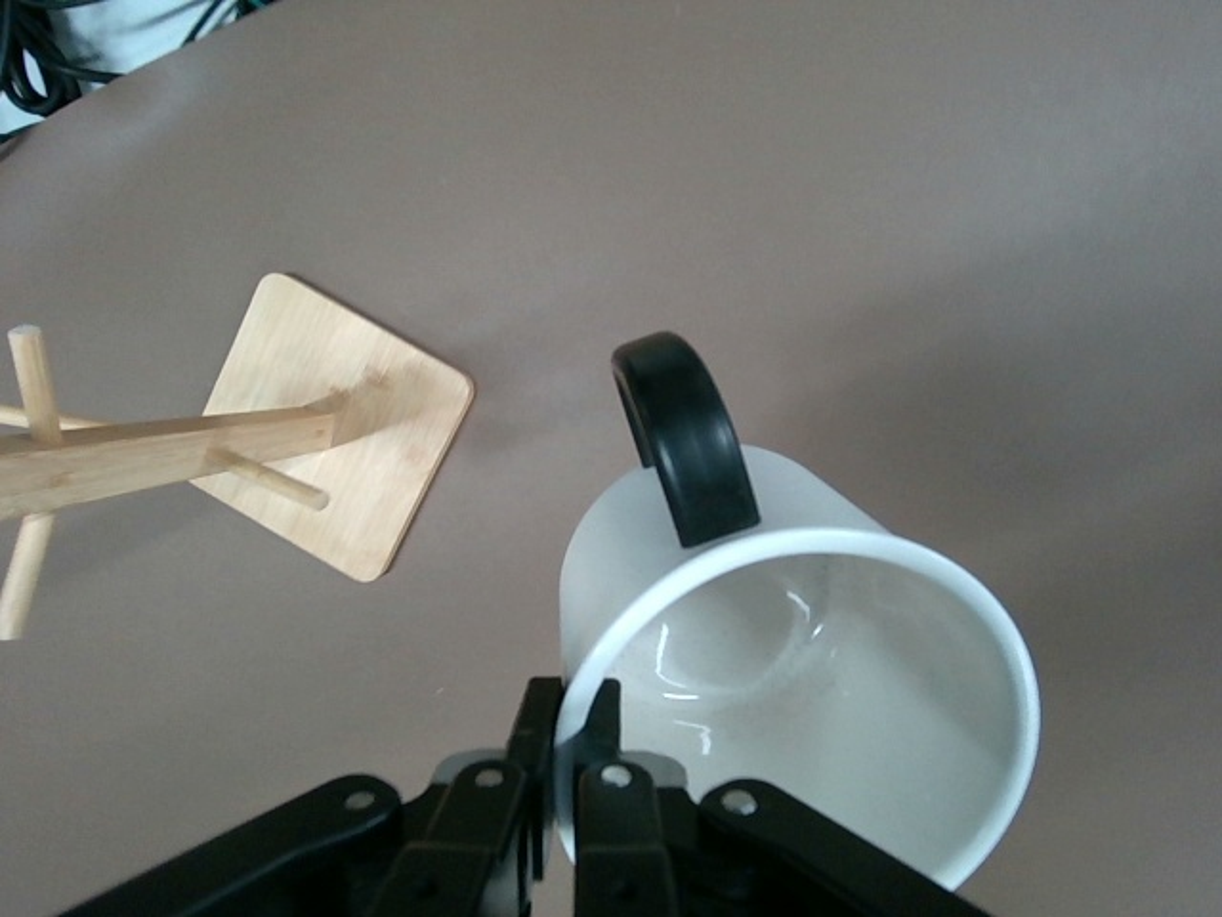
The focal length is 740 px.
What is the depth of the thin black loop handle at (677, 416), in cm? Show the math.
Actual size ≈ 4.4 cm
Endpoints: (650, 337), (719, 536)
Size in pixels = √((719 - 650)² + (536 - 337)²) = 211 px
Depth = focal length × actual size / size in pixels = 740 × 4.4 / 211 = 15.4 cm
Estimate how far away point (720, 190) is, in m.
0.457
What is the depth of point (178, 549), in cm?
53.2
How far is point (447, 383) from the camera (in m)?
0.483
